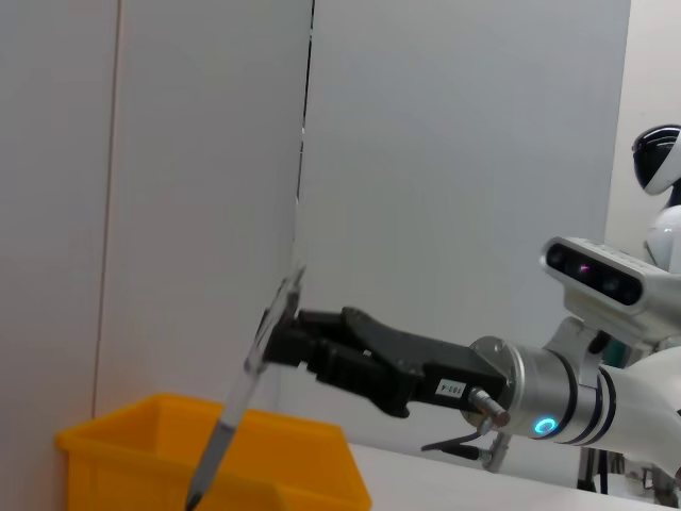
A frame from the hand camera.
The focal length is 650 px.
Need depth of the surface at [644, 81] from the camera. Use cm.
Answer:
About 247.6 centimetres
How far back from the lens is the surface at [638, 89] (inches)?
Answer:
About 97.6 inches
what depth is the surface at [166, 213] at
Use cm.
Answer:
About 60.6 centimetres
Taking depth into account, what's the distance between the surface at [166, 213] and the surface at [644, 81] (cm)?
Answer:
About 238.0 centimetres
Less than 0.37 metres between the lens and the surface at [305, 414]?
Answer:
No
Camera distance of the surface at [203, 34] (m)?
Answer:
About 0.635 metres
